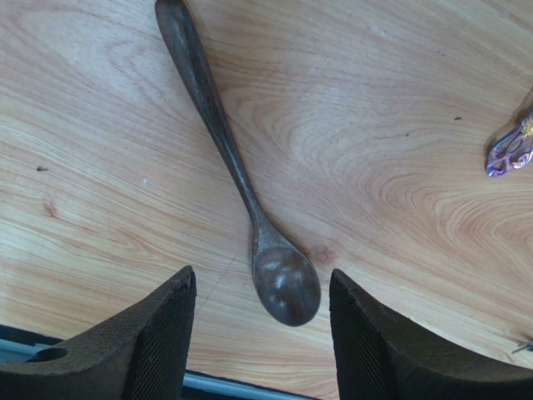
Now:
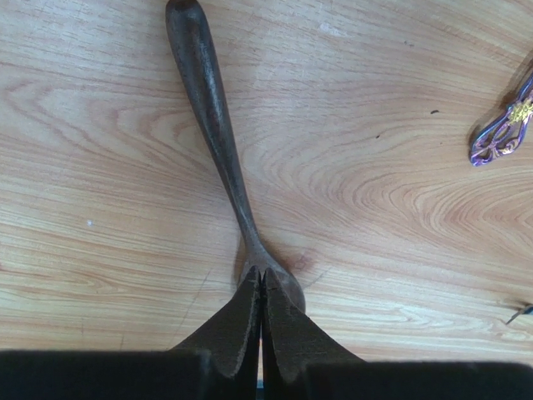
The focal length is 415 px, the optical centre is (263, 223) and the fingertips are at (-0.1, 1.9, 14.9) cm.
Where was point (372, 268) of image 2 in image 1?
[389, 272]
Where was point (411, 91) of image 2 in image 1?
[439, 96]
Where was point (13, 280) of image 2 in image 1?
[63, 230]
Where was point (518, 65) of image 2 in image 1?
[531, 85]
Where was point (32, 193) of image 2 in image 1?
[104, 143]
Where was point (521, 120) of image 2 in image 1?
[532, 135]
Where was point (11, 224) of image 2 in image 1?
[78, 172]
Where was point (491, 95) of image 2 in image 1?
[507, 110]
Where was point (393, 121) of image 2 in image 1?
[422, 122]
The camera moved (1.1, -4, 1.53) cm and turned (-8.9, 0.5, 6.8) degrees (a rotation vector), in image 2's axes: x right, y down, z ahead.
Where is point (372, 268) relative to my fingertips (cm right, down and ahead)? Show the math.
Same point in image 1: (389, 272)
Lens distortion: small
Corrected for the turn = (389, 272) rotated by (8.9, -0.5, -6.8) degrees = (386, 192)
Parallax in y = 192 - 268 = -76 px
Pixels from centre = 192 - 223 = -31 px
Depth = (focal length * move down - pixels from centre * move ahead) / parallax = (415 * (-4) - (-31) * 1.53) / (-76) = (-1660 - (-47.43)) / (-76) = -1612.57 / (-76) = 21.2 cm
Right of the camera = (x - centre x) * depth / focal length = (372 - 263) * 21.2 / 415 = 5.6 cm
Down from the camera = (y - centre y) * depth / focal length = (268 - 223) * 21.2 / 415 = 2.3 cm
Offset = (right, down, depth) - fingertips = (5.6, 2.3, 21.2) - (-0.1, 1.9, 14.9) = (5.7, 0.4, 6.3) cm
Between the fingers? no
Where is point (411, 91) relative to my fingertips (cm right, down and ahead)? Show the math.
Same point in image 1: (439, 96)
Lens distortion: small
Corrected for the turn = (439, 96) rotated by (8.9, -0.5, -6.8) degrees = (425, 0)
Parallax in y = 0 - 91 = -91 px
Pixels from centre = 0 - 223 = -223 px
Depth = (focal length * move down - pixels from centre * move ahead) / parallax = (415 * (-4) - (-223) * 1.53) / (-91) = (-1660 - (-341.19)) / (-91) = -1318.81 / (-91) = 14.5 cm
Right of the camera = (x - centre x) * depth / focal length = (411 - 263) * 14.5 / 415 = 5.2 cm
Down from the camera = (y - centre y) * depth / focal length = (91 - 223) * 14.5 / 415 = -4.6 cm
Offset = (right, down, depth) - fingertips = (5.2, -4.6, 14.5) - (-0.1, 1.9, 14.9) = (5.3, -6.5, -0.4) cm
Between the fingers? no
